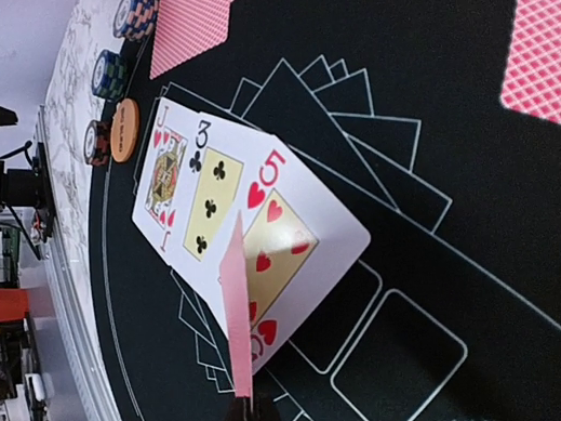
- What's the distance from my viewpoint to the surface at (495, 146)? Don't use digits.
- Nine centimetres.
- How much distance separates the camera from the surface at (361, 351)? Don't use digits.
- Twelve centimetres.
- How far is the surface at (159, 412) from where the picture was taken? Don't use digits.
- Twenty-two centimetres.
- Can you tell how far the surface at (42, 252) is from the camera? Don't use digits.
- Fifty-two centimetres.
- what's the real distance the surface at (495, 146) to the surface at (159, 412)
Don't use digits.
- Twenty-five centimetres.
- I'd like the distance from the camera to the surface at (163, 299). Don't use digits.
- Twenty-two centimetres.
- Estimate depth: the surface at (437, 370). Don't use digits.
- Ten centimetres.
